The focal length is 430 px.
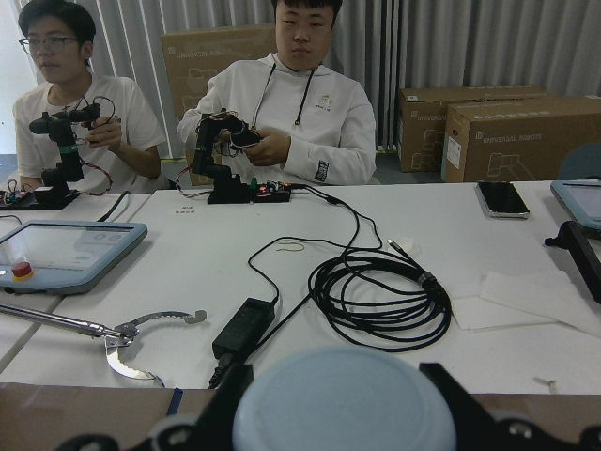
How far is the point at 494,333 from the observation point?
2.022ft

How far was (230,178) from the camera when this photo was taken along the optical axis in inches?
40.83

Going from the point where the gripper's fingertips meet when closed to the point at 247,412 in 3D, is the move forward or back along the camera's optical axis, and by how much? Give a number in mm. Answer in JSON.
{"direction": "back", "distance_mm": 47}

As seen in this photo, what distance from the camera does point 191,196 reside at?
42.22 inches

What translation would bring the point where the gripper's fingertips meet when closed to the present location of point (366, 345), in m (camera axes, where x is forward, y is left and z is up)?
(0.449, -0.075, -0.112)

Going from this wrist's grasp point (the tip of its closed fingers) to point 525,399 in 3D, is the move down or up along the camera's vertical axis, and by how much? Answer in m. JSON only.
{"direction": "down", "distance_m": 0.115}

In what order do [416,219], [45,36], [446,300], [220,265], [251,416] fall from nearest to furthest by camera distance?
[251,416] → [446,300] → [220,265] → [416,219] → [45,36]

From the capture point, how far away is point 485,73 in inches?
115.28

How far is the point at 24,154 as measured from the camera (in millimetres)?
1411

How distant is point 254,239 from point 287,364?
758 mm

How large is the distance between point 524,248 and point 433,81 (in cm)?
243.3

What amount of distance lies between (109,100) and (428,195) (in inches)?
41.56

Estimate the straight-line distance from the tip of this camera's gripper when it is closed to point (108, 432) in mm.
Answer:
368

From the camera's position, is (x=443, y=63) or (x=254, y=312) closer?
(x=254, y=312)

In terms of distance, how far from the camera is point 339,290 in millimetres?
714

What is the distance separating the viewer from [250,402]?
0.12m

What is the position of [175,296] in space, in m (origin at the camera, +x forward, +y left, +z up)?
(0.729, 0.219, -0.124)

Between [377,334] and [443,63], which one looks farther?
[443,63]

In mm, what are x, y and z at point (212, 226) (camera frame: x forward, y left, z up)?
(934, 200, -9)

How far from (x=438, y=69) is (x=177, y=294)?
270.7 centimetres

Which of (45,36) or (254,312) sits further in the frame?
(45,36)

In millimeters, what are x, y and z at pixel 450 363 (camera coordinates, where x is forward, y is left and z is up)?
(575, -192, -186)

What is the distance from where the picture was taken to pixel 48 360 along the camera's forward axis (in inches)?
24.28

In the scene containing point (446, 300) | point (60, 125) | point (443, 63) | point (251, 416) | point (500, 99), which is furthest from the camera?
point (443, 63)

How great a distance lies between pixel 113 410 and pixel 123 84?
4.084 ft

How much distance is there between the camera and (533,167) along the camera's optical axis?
241.7 centimetres

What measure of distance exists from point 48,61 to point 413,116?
203.1cm
